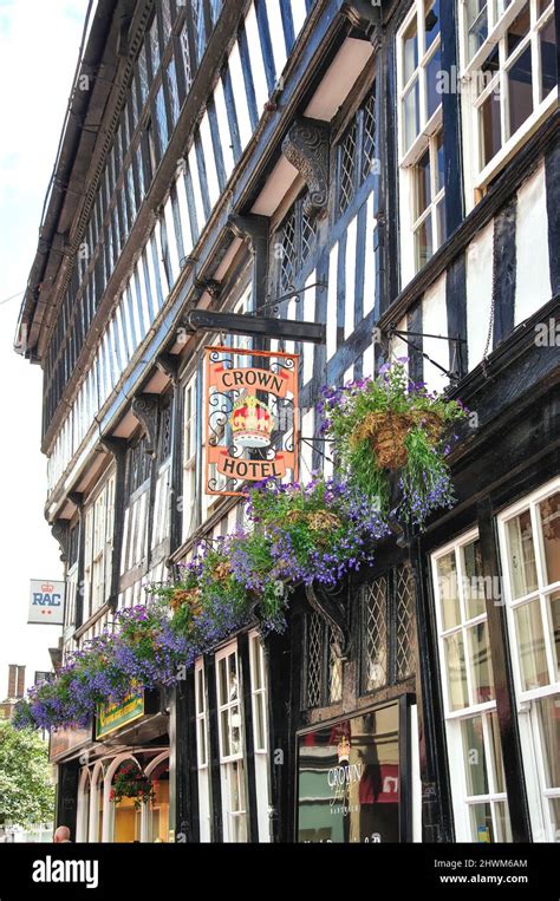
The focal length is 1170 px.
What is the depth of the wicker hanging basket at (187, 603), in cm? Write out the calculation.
Edge pixels: (170, 605), (201, 606)
Real size ≈ 28.9 cm
Size in the image = √((201 - 170)² + (606 - 605)²) = 31 px
Depth = focal length · real size / size in the image = 1170 · 28.9 / 31 = 1090.7 cm
